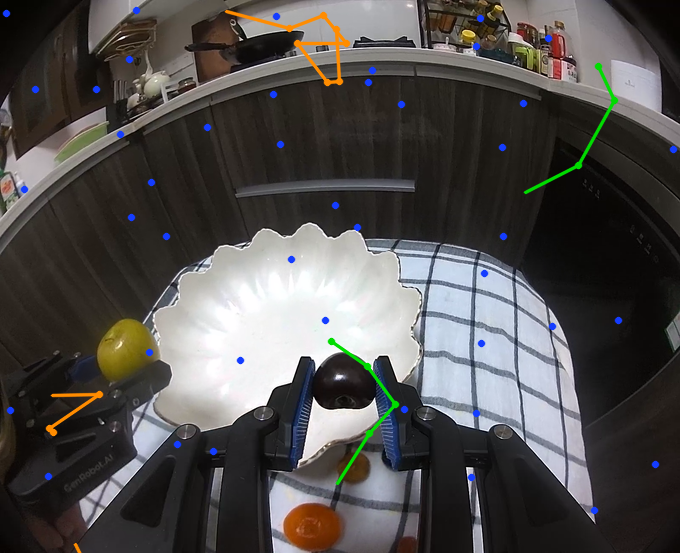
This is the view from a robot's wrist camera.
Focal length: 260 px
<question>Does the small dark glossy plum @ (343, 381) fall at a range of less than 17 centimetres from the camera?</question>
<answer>yes</answer>
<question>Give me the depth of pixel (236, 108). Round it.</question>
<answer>~58 centimetres</answer>
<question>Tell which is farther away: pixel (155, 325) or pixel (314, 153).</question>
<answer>pixel (314, 153)</answer>
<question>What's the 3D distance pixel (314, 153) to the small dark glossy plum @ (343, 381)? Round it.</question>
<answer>~72 centimetres</answer>
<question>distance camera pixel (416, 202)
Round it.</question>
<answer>~73 centimetres</answer>
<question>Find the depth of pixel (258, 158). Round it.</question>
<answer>~70 centimetres</answer>
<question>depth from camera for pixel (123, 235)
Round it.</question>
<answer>~68 centimetres</answer>
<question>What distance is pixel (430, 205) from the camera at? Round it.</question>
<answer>~73 centimetres</answer>
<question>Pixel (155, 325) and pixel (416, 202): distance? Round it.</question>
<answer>~72 centimetres</answer>
